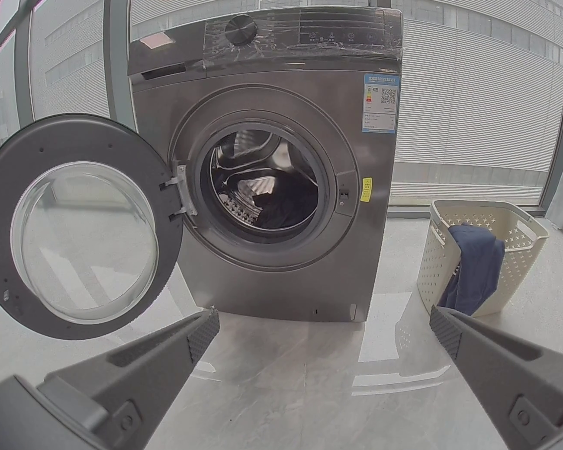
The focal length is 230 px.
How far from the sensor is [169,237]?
52.3 cm

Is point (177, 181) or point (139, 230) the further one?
point (177, 181)

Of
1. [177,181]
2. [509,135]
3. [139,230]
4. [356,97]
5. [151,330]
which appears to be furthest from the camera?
[509,135]

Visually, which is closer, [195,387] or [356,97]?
[356,97]

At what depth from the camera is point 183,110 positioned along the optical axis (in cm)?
43.2

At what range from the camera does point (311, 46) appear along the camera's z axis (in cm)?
31.2

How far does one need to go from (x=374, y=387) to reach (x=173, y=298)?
76.3 cm

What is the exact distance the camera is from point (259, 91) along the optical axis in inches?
15.14

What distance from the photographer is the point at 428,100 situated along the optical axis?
89.3 cm

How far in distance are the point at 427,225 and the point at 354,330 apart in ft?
2.700

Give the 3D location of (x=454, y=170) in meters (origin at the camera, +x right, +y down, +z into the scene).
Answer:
(1.018, -0.310, 1.057)

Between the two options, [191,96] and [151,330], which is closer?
[191,96]

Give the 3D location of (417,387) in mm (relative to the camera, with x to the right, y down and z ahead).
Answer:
(345, 459, 471)

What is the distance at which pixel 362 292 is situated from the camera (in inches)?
23.69

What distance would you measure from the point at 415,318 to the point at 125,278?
2.734 ft

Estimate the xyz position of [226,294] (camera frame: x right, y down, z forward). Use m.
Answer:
(-0.177, 0.223, 0.713)

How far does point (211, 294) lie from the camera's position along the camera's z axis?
732 mm

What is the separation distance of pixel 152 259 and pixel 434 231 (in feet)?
2.456

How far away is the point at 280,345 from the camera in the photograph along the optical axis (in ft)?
2.180

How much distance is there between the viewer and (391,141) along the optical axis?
37.7 centimetres

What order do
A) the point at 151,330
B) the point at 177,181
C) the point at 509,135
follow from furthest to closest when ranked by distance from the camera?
the point at 509,135 > the point at 151,330 > the point at 177,181

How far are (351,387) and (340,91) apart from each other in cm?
71.0

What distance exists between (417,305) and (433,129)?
36.30 inches
